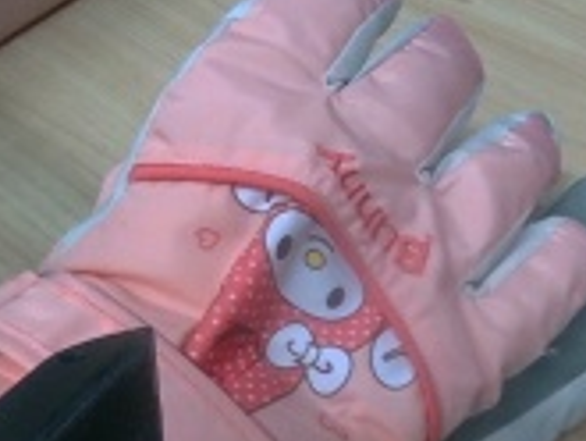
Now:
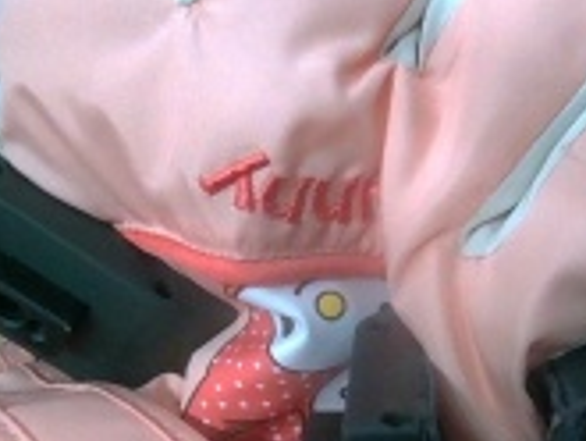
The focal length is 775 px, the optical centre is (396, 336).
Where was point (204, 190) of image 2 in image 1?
moved
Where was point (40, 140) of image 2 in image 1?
moved
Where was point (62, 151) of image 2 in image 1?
moved
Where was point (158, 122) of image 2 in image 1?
moved
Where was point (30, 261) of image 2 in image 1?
moved
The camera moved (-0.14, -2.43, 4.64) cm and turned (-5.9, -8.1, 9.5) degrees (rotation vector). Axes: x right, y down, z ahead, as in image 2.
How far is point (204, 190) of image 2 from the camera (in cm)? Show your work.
Same point in image 1: it moved, so can't triangulate
Estimated depth ≈ 10.2 cm
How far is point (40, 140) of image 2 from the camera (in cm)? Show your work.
Same point in image 1: it moved, so can't triangulate
Estimated depth ≈ 10.3 cm
